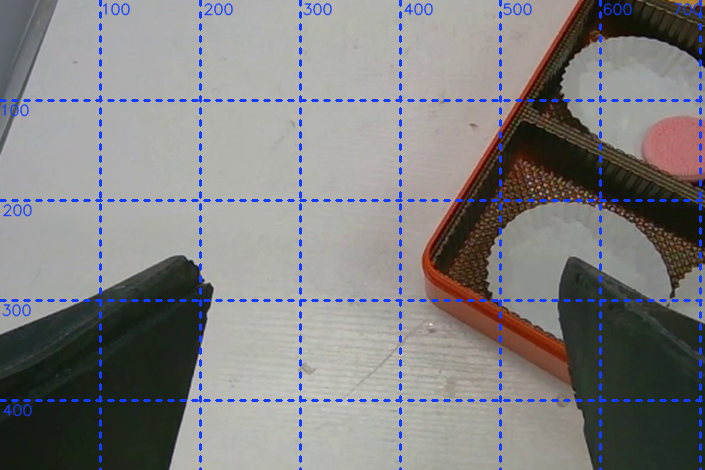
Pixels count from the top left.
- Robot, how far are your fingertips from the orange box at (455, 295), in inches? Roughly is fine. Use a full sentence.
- The separation between the fingertips and the orange box at (455, 295) measures 6 inches.
